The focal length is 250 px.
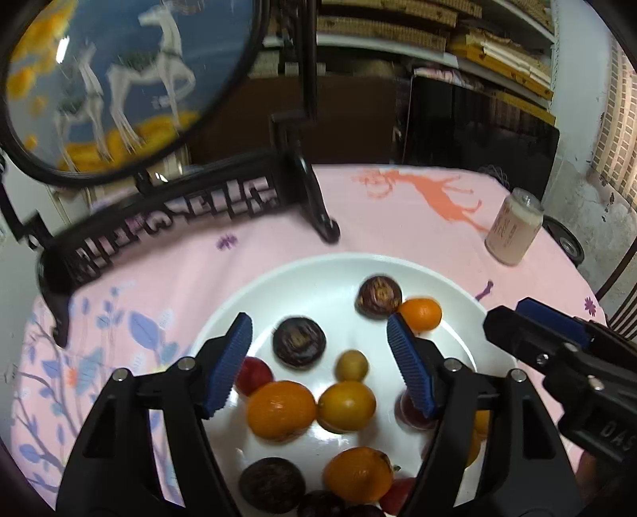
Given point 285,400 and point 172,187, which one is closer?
point 285,400

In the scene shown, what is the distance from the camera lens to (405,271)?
21.6 cm

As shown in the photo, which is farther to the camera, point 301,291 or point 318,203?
point 318,203

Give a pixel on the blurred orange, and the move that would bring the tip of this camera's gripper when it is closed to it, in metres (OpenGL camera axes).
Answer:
(421,314), offset (0.081, -0.014, -0.045)

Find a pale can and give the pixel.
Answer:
(514, 229)

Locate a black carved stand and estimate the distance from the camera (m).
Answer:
(179, 211), 0.246 m

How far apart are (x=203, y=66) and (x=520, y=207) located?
38.1cm

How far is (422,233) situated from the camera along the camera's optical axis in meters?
0.301

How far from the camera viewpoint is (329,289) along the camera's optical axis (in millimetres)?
216

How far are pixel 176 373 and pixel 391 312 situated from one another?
0.170 m

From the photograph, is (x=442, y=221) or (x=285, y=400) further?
(x=442, y=221)

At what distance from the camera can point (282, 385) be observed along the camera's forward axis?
12.6 centimetres

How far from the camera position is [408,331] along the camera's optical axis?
0.324 ft

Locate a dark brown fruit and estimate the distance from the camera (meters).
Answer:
[378, 296], 0.199 meters

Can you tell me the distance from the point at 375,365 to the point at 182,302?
19.2 cm

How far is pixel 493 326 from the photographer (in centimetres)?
9.0

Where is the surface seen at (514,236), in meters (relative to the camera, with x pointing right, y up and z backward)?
(0.247, 0.019, -0.236)

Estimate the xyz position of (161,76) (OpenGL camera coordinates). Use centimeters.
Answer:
(-14.4, 16.1, -14.6)

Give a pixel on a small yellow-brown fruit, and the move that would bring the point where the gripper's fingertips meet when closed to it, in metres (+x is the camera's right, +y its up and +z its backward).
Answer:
(351, 365), offset (0.024, -0.045, -0.028)

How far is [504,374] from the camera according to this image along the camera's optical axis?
0.453 ft

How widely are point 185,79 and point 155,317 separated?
23.4cm

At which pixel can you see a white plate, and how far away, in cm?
[319,271], 21.6 cm

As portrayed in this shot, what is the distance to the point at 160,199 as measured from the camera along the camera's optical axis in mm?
217
